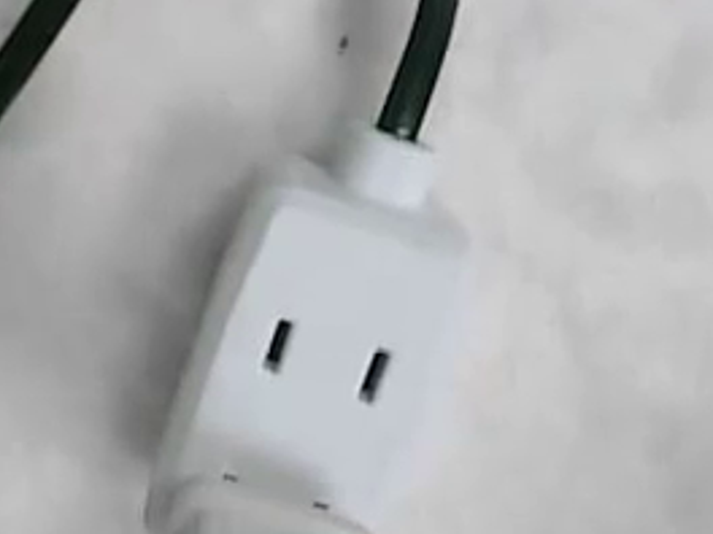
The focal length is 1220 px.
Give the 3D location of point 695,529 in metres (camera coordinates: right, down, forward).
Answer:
(0.049, 0.038, 0.175)

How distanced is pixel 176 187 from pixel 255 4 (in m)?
0.03

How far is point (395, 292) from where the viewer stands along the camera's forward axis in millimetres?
144

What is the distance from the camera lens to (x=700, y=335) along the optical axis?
167 mm

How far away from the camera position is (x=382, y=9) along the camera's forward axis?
6.02 inches

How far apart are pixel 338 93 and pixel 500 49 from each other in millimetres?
21

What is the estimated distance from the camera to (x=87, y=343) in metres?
0.16

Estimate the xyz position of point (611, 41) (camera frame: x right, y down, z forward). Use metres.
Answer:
(0.031, -0.027, 0.155)

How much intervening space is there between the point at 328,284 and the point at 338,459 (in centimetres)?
2.1

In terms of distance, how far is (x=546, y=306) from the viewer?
164 mm

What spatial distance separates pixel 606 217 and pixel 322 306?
0.04 meters

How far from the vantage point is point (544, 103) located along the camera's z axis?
0.16m

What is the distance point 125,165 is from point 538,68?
0.174 ft

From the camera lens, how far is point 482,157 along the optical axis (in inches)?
6.24

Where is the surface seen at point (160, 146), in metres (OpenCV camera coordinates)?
(-0.025, -0.015, 0.156)

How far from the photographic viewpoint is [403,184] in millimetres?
147

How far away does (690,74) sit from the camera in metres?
0.16

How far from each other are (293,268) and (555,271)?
0.04 meters
